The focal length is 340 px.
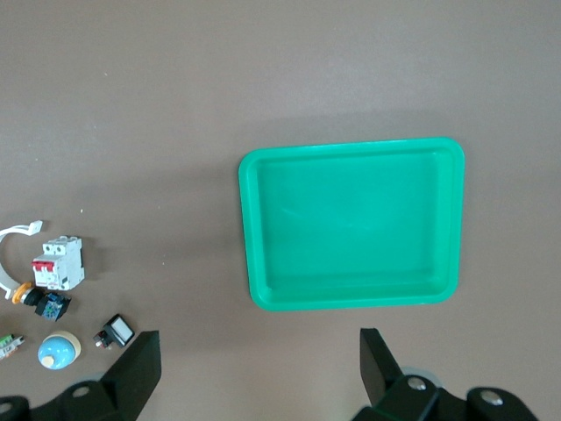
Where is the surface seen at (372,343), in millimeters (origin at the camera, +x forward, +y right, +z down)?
(132, 35, 51)

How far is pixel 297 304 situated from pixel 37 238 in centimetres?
45.3

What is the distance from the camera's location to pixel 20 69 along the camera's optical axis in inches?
19.84

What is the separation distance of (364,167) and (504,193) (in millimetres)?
223

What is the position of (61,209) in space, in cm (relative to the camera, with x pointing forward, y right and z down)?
(55.4, -36.4, -0.4)

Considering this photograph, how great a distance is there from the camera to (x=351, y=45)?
1.580 feet

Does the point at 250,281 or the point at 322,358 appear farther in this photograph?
the point at 322,358

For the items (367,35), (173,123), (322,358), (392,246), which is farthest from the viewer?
(322,358)

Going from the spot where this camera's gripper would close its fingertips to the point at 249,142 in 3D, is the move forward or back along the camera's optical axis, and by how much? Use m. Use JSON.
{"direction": "forward", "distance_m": 0.355}

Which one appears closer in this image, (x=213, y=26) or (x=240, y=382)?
(x=213, y=26)

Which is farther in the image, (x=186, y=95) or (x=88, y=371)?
(x=88, y=371)

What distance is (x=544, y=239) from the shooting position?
53.9cm

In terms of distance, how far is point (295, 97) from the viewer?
50.1cm

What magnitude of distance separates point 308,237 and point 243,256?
112 millimetres

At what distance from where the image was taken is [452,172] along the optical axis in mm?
497

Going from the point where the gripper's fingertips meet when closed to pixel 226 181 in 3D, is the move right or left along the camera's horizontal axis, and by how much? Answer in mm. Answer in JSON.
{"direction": "left", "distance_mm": 77}

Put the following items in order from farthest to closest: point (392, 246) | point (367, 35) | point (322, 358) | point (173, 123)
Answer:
1. point (322, 358)
2. point (392, 246)
3. point (173, 123)
4. point (367, 35)

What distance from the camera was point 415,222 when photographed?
0.539 meters

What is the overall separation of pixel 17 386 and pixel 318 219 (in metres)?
0.656

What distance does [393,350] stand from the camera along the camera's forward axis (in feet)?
1.953

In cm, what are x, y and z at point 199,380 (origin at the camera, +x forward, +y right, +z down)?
(62.5, -15.4, 31.2)

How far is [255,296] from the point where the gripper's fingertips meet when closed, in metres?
0.401

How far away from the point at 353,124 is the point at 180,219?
0.311 metres

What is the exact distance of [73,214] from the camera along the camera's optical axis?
21.88 inches

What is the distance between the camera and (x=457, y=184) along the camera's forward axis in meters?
0.497

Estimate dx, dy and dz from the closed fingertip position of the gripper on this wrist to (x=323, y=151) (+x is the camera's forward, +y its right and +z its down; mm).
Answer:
(334, 71, -149)

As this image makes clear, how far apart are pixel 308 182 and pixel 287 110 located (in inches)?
4.50
